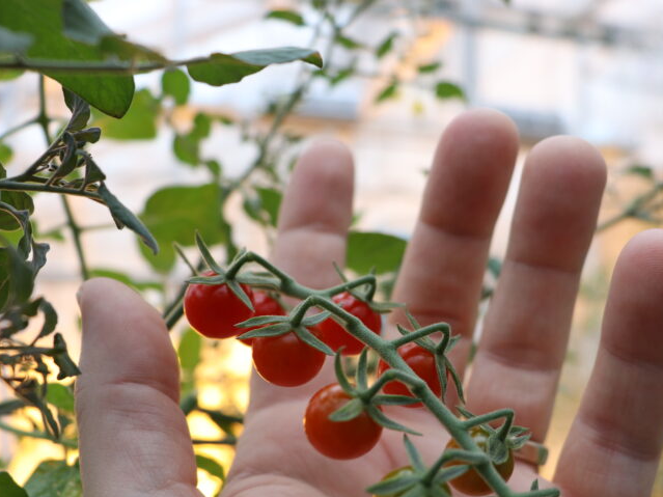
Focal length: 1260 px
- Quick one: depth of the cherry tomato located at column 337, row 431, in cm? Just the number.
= 23.7
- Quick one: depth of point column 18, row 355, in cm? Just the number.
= 23.0
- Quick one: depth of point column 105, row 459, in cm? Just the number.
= 27.0
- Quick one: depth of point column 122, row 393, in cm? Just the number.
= 27.4
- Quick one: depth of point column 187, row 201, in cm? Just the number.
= 34.4
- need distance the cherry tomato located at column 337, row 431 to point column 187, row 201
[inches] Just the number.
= 5.1
